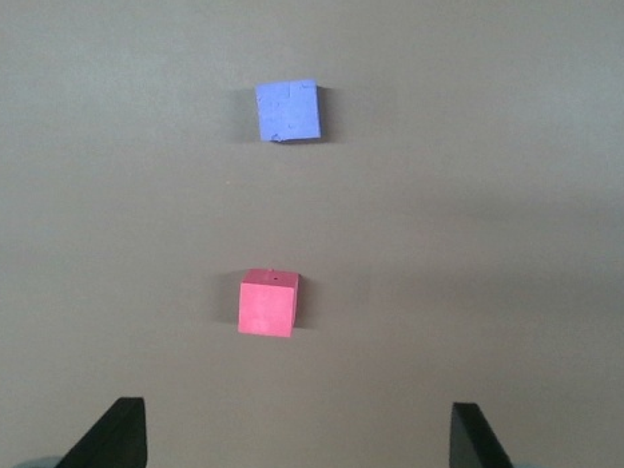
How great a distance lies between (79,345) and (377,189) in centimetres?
42.3

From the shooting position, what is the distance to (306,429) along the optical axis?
669 mm

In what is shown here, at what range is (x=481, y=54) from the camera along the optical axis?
57.2cm

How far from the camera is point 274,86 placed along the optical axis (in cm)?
53.4

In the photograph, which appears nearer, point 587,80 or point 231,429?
point 587,80

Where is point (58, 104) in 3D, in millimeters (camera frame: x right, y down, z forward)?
(-294, -149, 608)

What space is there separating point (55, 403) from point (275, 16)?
55.6cm

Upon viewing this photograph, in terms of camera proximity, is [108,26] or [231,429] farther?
[231,429]

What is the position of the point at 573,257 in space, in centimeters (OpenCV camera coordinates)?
(31.5, 2.8, 60.8)

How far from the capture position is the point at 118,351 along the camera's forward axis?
0.662 m

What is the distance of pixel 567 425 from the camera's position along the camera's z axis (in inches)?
25.52

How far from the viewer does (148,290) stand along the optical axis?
0.645 meters

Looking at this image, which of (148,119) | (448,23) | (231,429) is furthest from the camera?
(231,429)

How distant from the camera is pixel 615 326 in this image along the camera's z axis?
621 millimetres

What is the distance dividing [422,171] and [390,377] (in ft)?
0.853

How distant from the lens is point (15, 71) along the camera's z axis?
0.603 m

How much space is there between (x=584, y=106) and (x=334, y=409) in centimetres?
47.3
